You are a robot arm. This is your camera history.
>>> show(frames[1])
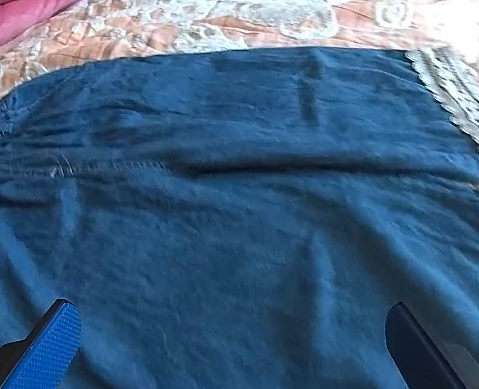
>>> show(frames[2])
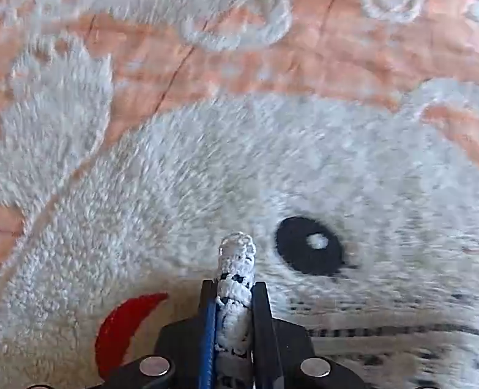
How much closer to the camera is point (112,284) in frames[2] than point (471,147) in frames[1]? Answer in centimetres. 12.5
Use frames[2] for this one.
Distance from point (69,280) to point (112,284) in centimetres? 1.9
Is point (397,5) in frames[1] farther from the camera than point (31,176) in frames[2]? yes
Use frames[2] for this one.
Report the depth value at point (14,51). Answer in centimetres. 23.2
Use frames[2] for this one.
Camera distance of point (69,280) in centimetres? 14.0
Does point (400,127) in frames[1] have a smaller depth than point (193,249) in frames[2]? no
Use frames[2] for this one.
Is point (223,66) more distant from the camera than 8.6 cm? yes
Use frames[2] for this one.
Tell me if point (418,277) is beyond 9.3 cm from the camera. yes
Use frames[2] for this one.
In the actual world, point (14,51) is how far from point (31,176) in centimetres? 13.2
